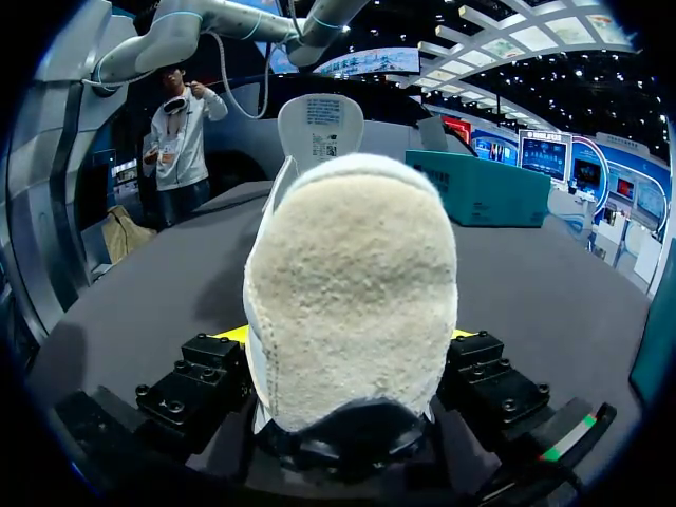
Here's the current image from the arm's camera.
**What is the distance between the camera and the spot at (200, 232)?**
By my estimate, the spot at (200, 232) is 342 millimeters from the camera.

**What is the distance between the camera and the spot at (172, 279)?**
By my estimate, the spot at (172, 279) is 206 millimeters from the camera.

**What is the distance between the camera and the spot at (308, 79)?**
By my estimate, the spot at (308, 79) is 2105 millimeters from the camera.

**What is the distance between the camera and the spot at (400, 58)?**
By my estimate, the spot at (400, 58) is 4322 millimeters from the camera.

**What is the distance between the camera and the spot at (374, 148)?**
By my estimate, the spot at (374, 148) is 2415 millimeters from the camera.

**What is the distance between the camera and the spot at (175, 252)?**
By my estimate, the spot at (175, 252) is 268 millimeters from the camera.

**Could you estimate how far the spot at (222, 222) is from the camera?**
Looking through the camera, the spot at (222, 222) is about 396 millimeters away.

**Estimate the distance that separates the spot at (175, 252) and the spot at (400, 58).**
The distance separating the spot at (175, 252) and the spot at (400, 58) is roughly 6646 millimeters.

